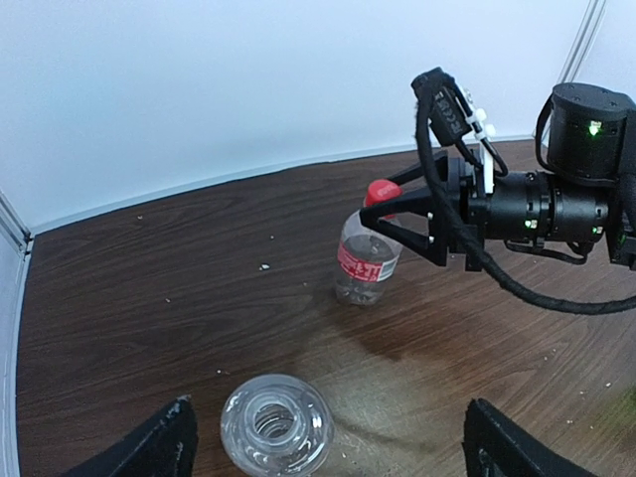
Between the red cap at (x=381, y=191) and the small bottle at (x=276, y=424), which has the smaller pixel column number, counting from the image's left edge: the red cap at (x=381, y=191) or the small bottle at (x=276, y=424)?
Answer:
the small bottle
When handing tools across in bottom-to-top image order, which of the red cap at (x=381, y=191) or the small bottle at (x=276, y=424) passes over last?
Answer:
the red cap
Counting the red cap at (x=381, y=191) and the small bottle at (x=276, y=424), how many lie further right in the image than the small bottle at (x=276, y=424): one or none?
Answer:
one
